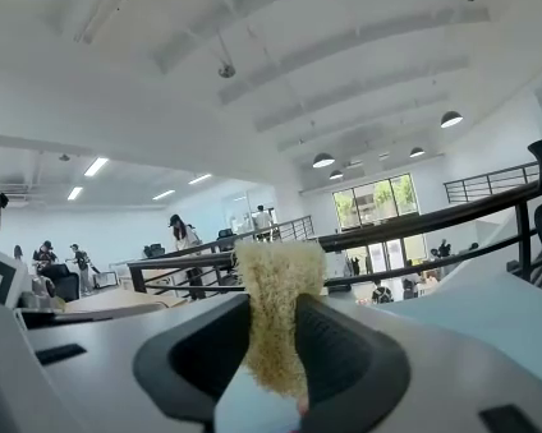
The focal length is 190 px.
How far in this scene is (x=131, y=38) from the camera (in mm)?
1447

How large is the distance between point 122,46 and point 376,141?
694.0 cm

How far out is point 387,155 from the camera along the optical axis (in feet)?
18.476

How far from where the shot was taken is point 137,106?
1.871 m

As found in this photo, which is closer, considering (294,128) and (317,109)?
(317,109)

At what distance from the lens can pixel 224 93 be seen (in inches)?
130.58

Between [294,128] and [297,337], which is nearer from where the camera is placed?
[297,337]

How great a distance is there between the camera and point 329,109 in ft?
13.843

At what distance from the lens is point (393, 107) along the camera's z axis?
4.209 meters

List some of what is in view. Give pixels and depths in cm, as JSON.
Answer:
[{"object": "sponge", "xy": [276, 263], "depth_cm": 10.6}]

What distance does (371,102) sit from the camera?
4.052m

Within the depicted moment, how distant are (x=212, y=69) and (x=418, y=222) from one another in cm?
342.3

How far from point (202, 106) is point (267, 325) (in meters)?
3.857

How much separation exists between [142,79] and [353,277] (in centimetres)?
321.0

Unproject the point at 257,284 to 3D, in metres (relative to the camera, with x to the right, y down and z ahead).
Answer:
(-0.008, 0.038, 0.106)

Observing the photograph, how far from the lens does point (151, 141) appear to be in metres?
2.091

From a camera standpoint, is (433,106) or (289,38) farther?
(433,106)

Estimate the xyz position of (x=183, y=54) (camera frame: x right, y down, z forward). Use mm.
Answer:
(-1216, -2173, 1926)
